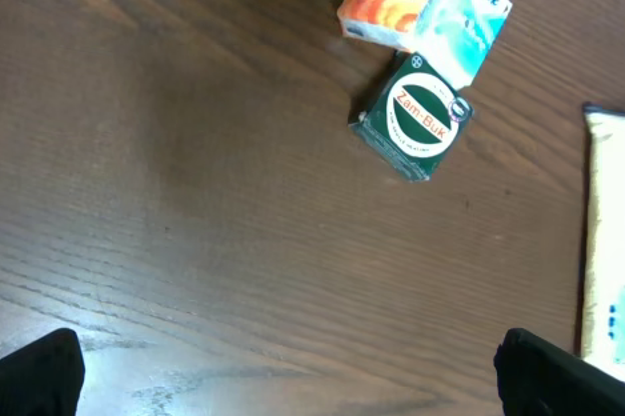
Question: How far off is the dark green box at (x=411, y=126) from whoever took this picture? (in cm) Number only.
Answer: 28.5

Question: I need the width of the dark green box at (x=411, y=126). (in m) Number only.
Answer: 0.060

